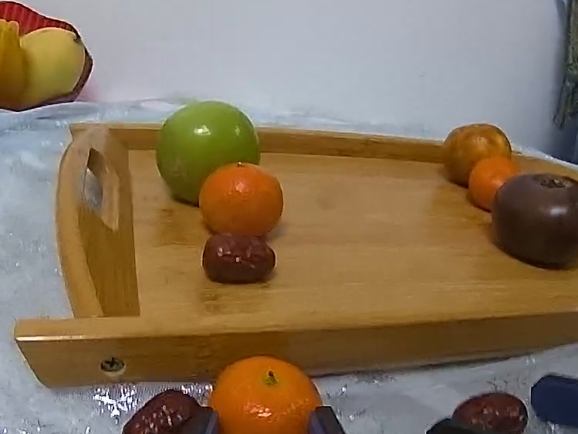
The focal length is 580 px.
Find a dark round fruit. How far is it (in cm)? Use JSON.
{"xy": [545, 219], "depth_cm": 28.6}
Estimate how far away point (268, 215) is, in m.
0.28
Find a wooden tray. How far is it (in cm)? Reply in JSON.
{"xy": [349, 334], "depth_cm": 20.1}
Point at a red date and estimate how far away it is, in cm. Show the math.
Location: (238, 259)
Opposite edges: (202, 257), (274, 262)
Size in pixels = sqrt((274 - 202)**2 + (262 - 257)**2) = 72 px
True size ~ 3.1 cm
Distance from the camera = focal length * true size / size in pixels = 580 * 3.1 / 72 = 25.0 cm
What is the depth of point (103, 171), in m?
0.32
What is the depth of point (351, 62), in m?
0.74
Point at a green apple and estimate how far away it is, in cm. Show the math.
Location: (207, 148)
Opposite edges: (160, 174), (248, 116)
Size in pixels = sqrt((248 - 160)**2 + (174 - 116)**2) = 105 px
True size ~ 5.7 cm
Distance from the camera = focal length * true size / size in pixels = 580 * 5.7 / 105 = 31.5 cm
